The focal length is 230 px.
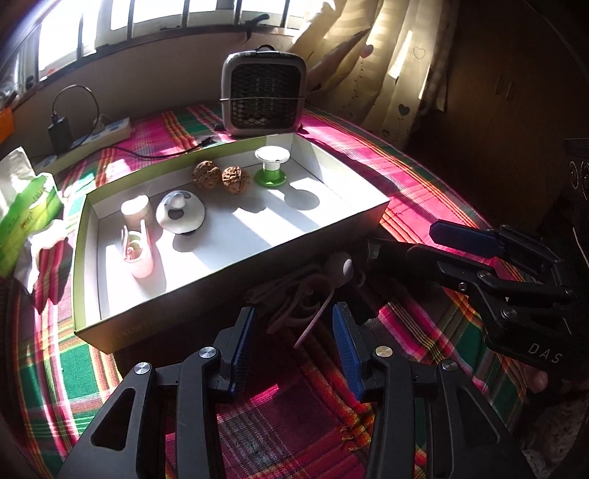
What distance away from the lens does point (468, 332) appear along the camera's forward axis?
0.473 ft

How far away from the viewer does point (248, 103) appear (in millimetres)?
258

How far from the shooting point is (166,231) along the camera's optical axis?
6.63 inches

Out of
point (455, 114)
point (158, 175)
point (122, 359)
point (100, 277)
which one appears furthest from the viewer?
point (455, 114)

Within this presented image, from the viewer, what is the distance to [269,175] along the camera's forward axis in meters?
0.22

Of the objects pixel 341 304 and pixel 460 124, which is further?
pixel 460 124

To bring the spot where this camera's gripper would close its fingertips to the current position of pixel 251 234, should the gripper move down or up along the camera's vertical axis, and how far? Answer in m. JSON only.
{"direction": "up", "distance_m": 0.047}

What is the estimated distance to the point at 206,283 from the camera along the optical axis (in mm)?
111

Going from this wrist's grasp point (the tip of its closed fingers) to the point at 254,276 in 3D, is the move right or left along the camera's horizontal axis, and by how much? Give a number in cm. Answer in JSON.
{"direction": "left", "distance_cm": 2.3}

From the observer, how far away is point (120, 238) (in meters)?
0.16

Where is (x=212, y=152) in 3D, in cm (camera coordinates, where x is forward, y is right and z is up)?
(20.5, -8.3, 10.0)

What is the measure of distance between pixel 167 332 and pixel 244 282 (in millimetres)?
61

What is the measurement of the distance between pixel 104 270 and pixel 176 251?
0.07 meters

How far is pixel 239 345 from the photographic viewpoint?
0.08 m

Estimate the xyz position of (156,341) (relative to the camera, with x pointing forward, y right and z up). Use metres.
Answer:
(0.115, -0.086, -0.057)

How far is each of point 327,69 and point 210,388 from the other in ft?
2.11

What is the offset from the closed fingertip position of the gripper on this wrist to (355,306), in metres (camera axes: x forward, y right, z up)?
(0.022, 0.043, -0.004)

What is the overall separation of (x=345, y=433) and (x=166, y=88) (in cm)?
67.5

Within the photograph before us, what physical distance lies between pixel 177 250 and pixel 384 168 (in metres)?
0.29

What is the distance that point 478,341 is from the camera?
0.450 ft

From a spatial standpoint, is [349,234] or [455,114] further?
[455,114]

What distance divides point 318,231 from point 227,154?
0.14m

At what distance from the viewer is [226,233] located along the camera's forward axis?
177 millimetres

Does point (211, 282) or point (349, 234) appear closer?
point (211, 282)

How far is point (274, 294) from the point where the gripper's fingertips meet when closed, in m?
0.02

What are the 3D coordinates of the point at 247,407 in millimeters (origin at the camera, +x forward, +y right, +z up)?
(102, -26, -86)

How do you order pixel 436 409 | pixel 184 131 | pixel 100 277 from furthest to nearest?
pixel 184 131
pixel 100 277
pixel 436 409
